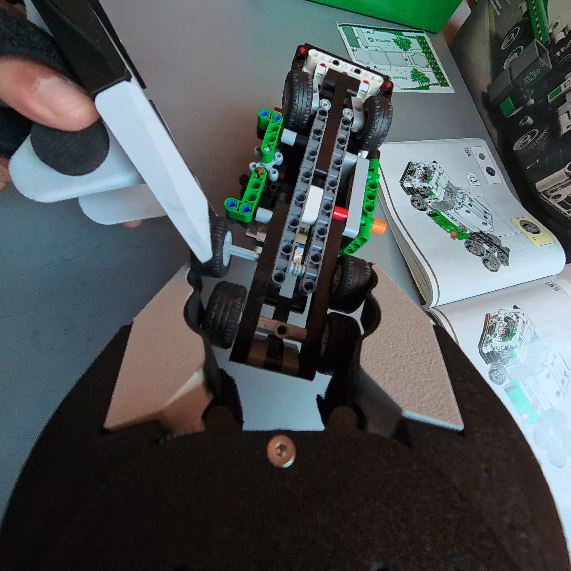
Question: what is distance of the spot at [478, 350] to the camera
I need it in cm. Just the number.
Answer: 21

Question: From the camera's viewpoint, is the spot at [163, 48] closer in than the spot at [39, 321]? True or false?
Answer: false

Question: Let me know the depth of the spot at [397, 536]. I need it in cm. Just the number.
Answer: 4

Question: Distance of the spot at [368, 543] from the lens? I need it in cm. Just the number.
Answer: 4

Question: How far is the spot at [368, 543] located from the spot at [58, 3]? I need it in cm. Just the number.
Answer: 16

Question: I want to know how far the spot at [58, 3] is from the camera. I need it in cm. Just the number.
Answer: 7

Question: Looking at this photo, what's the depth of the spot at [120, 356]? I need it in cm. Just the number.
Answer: 8

